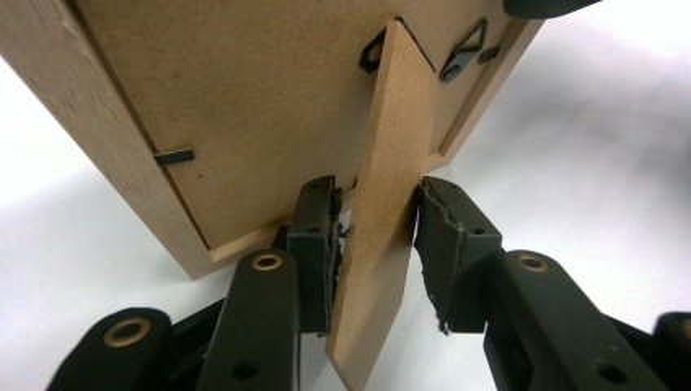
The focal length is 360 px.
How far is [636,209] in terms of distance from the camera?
7.08 inches

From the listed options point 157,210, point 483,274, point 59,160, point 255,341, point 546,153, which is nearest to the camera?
point 255,341

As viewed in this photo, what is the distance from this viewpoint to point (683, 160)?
201 mm

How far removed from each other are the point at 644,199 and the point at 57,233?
0.897 ft

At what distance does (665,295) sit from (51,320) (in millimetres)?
244

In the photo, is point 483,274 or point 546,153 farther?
point 546,153

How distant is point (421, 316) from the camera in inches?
5.49

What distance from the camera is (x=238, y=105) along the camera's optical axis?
9.3 centimetres

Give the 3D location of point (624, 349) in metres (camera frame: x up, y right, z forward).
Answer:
(-0.021, 0.038, 0.048)

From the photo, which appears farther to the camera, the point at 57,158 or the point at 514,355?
the point at 57,158

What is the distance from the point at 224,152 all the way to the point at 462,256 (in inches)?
2.80

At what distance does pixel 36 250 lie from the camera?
13.2 centimetres

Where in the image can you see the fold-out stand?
(388,202)

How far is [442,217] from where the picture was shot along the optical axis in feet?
0.266

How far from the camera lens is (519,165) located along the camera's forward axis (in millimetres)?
188

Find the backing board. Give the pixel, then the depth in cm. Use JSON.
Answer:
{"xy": [245, 105], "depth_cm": 9.4}

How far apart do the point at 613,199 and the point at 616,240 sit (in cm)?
2.5

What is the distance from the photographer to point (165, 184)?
0.319 feet

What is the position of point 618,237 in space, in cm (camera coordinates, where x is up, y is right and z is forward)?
(-2.0, 13.2, 17.0)
